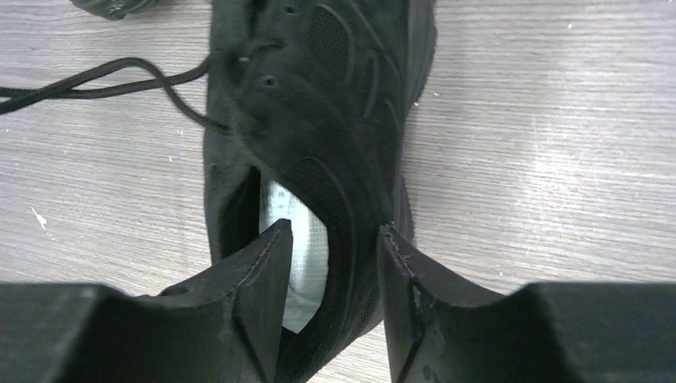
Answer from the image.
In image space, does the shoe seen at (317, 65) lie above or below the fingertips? above
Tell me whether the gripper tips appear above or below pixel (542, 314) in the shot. above
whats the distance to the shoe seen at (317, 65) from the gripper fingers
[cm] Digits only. 6.8
